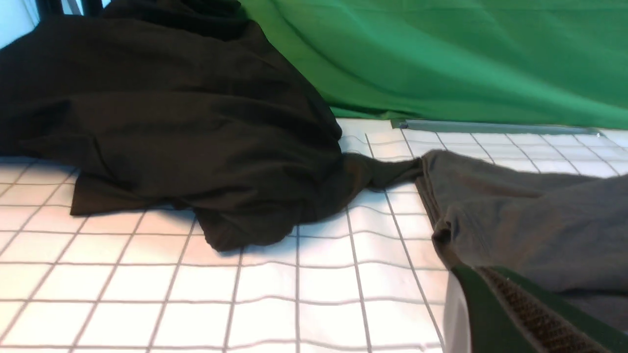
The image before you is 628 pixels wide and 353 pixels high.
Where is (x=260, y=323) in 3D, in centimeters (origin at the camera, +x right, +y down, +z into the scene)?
(-3.8, 9.7, 30.3)

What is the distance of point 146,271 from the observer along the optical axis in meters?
0.344

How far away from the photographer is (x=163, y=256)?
0.360m

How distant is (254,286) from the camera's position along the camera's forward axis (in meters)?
0.335

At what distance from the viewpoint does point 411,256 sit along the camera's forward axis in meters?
0.375

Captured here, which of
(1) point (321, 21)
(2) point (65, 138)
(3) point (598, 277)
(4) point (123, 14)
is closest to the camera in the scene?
(3) point (598, 277)

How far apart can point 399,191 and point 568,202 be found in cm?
15.5

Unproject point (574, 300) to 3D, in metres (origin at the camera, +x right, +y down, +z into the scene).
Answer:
(0.172, 0.079, 0.296)

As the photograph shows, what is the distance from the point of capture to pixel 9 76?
1.409ft

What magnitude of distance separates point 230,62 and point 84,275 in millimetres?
237

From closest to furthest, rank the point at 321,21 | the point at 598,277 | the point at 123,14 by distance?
the point at 598,277 → the point at 123,14 → the point at 321,21

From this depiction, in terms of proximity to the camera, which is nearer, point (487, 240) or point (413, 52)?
point (487, 240)

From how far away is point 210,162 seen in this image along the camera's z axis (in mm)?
356

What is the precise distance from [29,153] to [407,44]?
460 millimetres

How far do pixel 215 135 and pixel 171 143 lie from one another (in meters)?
0.037

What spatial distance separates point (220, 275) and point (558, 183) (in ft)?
1.199

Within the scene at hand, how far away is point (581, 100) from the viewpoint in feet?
2.089

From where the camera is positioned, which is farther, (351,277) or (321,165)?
(321,165)

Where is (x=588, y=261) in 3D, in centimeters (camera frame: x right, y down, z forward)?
(19.1, 5.5, 31.2)

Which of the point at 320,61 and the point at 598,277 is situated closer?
the point at 598,277

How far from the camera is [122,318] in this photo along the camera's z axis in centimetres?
30.4

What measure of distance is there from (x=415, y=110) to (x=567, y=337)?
1.880 ft

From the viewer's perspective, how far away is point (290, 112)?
1.417ft
